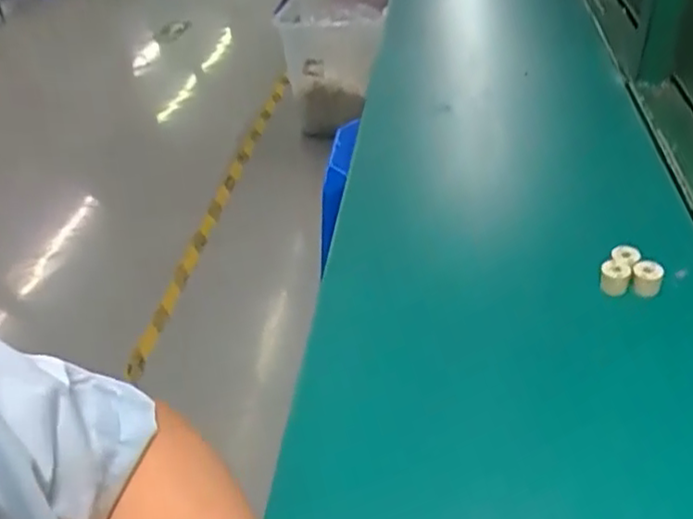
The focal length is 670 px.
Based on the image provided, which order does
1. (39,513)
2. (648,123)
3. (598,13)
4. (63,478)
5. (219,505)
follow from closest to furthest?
(39,513) < (63,478) < (219,505) < (648,123) < (598,13)

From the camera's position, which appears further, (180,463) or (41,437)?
(180,463)

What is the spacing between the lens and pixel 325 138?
211.1 cm

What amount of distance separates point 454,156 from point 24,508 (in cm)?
63.1

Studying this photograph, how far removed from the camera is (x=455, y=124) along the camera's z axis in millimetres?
799

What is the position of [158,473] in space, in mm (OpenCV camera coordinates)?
(-86, 98, 311)

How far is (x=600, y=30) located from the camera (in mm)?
885

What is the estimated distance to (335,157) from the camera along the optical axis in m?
1.27

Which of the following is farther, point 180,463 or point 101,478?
point 180,463

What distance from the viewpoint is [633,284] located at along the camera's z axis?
490mm

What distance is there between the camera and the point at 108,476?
289 mm

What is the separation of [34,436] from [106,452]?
0.04 metres

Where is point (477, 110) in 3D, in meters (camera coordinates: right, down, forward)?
(0.161, -0.183, 0.830)

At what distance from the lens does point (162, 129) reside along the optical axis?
2.55 m

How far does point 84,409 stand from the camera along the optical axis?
0.29m

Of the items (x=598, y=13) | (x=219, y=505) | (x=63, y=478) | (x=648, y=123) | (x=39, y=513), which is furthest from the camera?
(x=598, y=13)

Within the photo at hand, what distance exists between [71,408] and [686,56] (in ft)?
2.45

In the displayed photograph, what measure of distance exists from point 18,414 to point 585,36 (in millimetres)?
846

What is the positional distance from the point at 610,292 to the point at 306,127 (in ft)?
5.32

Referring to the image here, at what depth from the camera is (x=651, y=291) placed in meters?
0.49

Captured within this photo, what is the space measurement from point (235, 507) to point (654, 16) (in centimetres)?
65.7

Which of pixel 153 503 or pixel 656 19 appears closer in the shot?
pixel 153 503

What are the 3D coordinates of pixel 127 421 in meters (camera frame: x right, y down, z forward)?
(-0.101, 0.074, 0.311)
